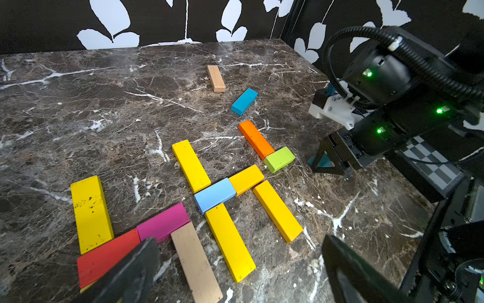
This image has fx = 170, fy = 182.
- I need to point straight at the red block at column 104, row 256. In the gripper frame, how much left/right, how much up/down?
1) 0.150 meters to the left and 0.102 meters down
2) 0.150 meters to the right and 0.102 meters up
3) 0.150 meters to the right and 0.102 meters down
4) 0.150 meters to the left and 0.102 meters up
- 1
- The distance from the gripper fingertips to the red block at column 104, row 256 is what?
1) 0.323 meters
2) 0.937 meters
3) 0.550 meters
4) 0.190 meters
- 4
